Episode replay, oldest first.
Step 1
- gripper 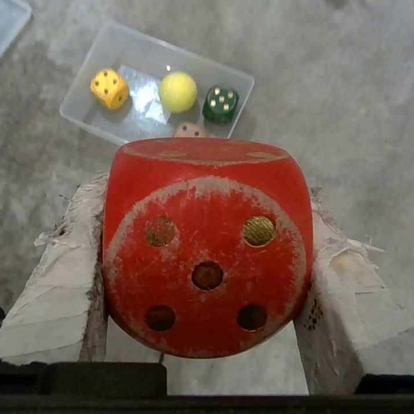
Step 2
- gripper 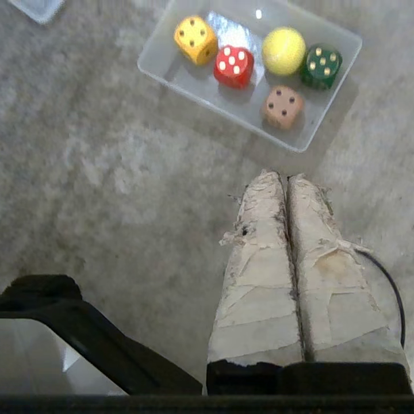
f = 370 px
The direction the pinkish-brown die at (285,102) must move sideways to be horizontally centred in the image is left.
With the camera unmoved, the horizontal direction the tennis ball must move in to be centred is left.
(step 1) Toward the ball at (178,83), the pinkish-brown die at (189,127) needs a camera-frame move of 1.6 centimetres to the left, 7.0 centimetres up and 0.2 centimetres forward.
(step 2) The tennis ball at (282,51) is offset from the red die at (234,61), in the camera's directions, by 6.7 centimetres to the right, 1.1 centimetres up and 0.9 centimetres back.
